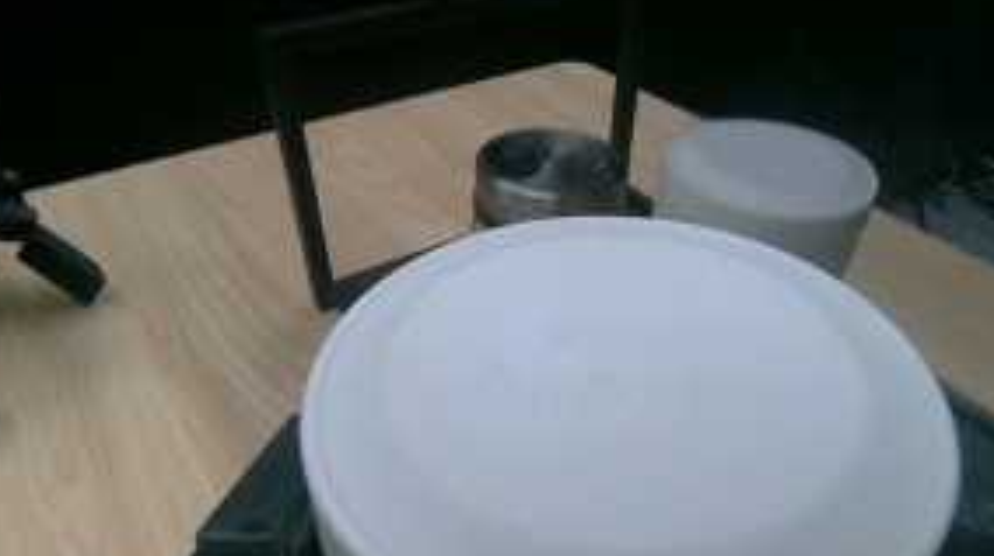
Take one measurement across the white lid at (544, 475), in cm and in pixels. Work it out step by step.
True span ≈ 5.4 cm
Edge pixels: (309, 475), (957, 475)
Apparent span = 957 - 309 = 648 px
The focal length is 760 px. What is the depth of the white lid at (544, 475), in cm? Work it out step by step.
Distance from the camera = focal length · true span / apparent span = 760 · 5.4 / 648 = 6.3 cm
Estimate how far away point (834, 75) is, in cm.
132.6
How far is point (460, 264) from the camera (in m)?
0.08
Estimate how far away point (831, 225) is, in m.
0.16
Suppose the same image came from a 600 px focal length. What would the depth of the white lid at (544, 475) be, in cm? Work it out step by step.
Distance from the camera = focal length · true span / apparent span = 600 · 5.4 / 648 = 5.0 cm
